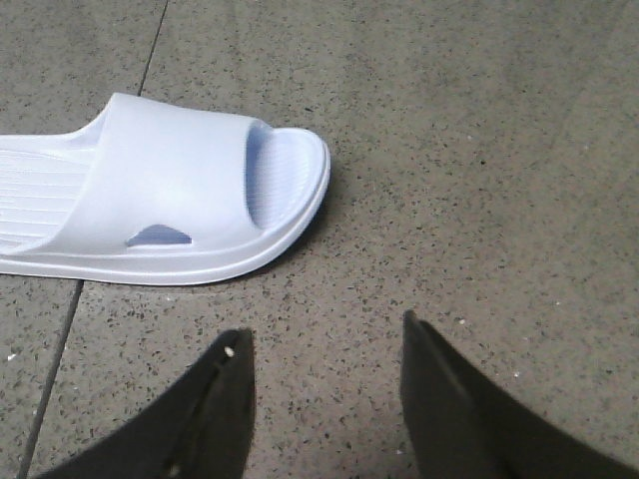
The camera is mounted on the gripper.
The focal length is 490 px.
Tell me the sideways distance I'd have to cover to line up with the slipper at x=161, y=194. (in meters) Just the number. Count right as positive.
-0.081
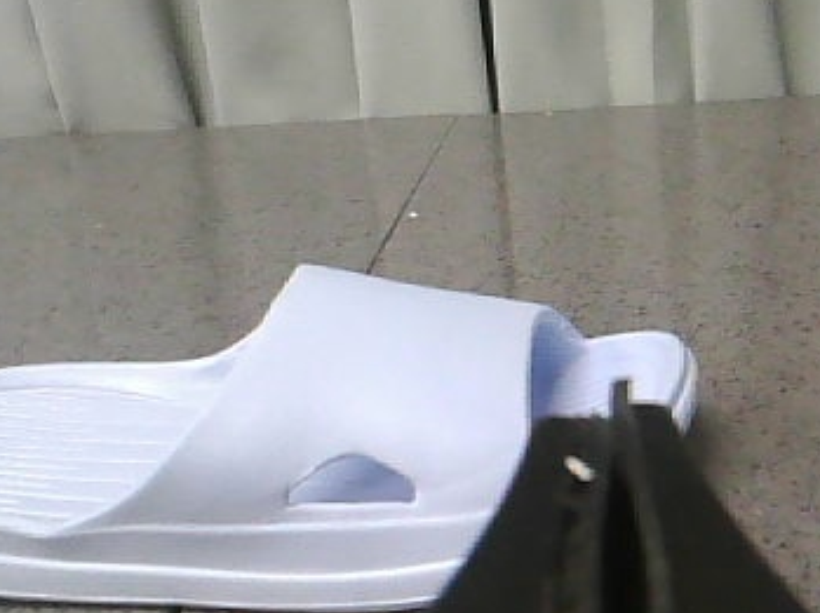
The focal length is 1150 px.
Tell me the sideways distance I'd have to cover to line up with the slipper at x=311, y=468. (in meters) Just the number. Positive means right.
-0.071
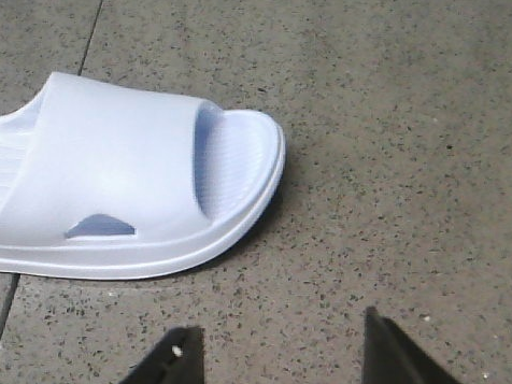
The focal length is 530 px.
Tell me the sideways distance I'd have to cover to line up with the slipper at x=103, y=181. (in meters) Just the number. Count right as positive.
-0.081
